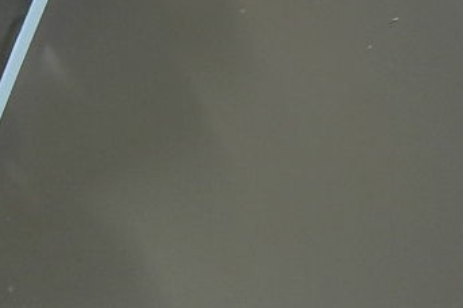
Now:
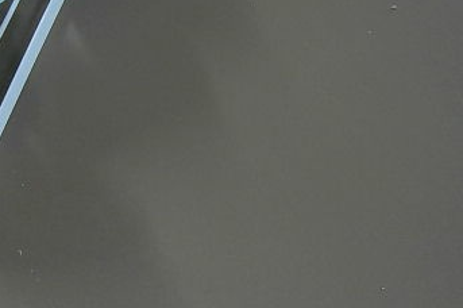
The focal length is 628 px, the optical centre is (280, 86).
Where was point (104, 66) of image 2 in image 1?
[86, 92]
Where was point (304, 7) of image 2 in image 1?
[296, 21]
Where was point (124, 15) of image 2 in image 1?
[104, 36]
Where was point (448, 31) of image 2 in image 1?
[453, 43]
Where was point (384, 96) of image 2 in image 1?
[385, 115]
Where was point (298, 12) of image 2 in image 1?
[290, 27]
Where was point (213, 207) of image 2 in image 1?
[208, 238]
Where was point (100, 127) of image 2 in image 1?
[85, 157]
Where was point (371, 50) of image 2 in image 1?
[370, 66]
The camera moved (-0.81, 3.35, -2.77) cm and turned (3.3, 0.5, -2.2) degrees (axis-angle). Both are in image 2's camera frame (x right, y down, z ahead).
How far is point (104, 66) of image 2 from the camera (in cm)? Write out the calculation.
Same point in image 1: (86, 92)
Lens distortion: small
Without the rotation = (86, 92) rotated by (-3.3, -0.5, 2.2) degrees = (79, 121)
Shift in y = 121 − 66 = 55 px
Pixels from centre = 121 − 86 = 35 px
Depth = (focal length × move down − pixels from centre × move ahead) / shift = (628 × 3.35 − 35 × (-2.77)) / 55 = (2103.8 − (-96.95)) / 55 = 2200.75 / 55 = 40.0 cm
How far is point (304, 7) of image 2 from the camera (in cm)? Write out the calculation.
Same point in image 1: (296, 21)
Lens distortion: small
Without the rotation = (296, 21) rotated by (-3.3, -0.5, 2.2) degrees = (292, 58)
Shift in y = 58 − 7 = 51 px
Pixels from centre = 58 − 86 = -28 px
Depth = (focal length × move down − pixels from centre × move ahead) / shift = (628 × 3.35 − (-28) × (-2.77)) / 51 = (2103.8 − 77.56) / 51 = 2026.24 / 51 = 39.7 cm
